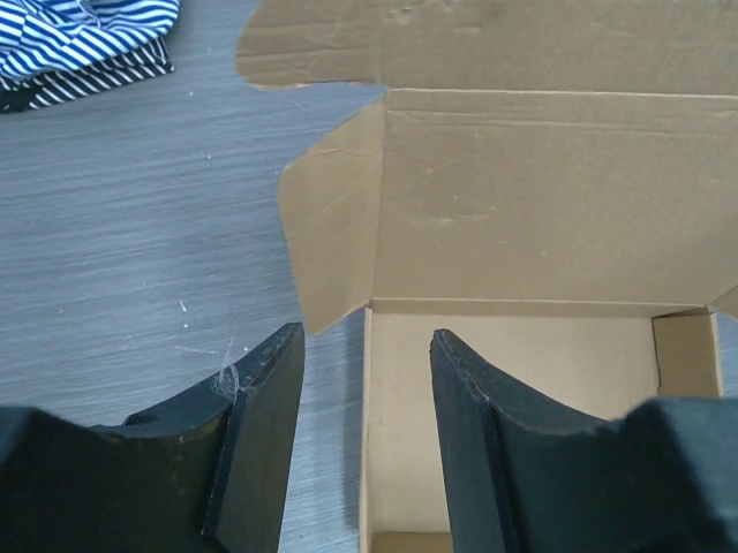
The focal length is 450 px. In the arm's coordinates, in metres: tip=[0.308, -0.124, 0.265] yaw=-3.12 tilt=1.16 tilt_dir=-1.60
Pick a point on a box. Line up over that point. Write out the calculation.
Box: pixel (532, 198)
Spot straight below the gripper: (334, 377)
Error right in the picture ≈ 0.091 m
Error up in the picture ≈ 0.078 m
Picture right, in the arm's axes = (cos(yaw), sin(yaw)) = (cos(-3.12), sin(-3.12)) = (-1.000, -0.022)
Picture up, in the arm's axes = (-sin(yaw), cos(yaw)) = (0.022, -1.000)
Move = error right × picture right + error up × picture up = 0.091 × (-1.000, -0.022) + 0.078 × (0.022, -1.000) = (-0.089, -0.080) m
New position = tip + move = (0.308, -0.124) + (-0.089, -0.080) = (0.219, -0.204) m
Distance to move = √((-0.089)² + (-0.080)²) = 0.120 m
Already lined up (within 0.02 m)? 0.120 ≥ 0.02, so no
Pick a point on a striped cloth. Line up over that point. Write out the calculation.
Striped cloth: pixel (67, 51)
Spot straight below the gripper: (334, 377)
Error right in the picture ≈ -0.236 m
Error up in the picture ≈ 0.265 m
Picture right, in the arm's axes = (cos(yaw), sin(yaw)) = (cos(-3.12), sin(-3.12)) = (-1.000, -0.022)
Picture up, in the arm's axes = (-sin(yaw), cos(yaw)) = (0.022, -1.000)
Move = error right × picture right + error up × picture up = -0.236 × (-1.000, -0.022) + 0.265 × (0.022, -1.000) = (0.242, -0.260) m
New position = tip + move = (0.308, -0.124) + (0.242, -0.260) = (0.550, -0.384) m
Distance to move = √(0.242² + (-0.260)²) = 0.355 m
Already lined up (within 0.02 m)? 0.355 ≥ 0.02, so no
